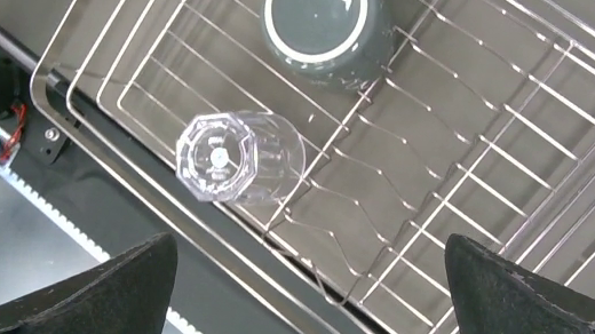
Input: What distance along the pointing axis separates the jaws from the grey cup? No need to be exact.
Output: Roughly 190 mm.
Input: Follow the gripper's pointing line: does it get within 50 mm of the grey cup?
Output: Yes.
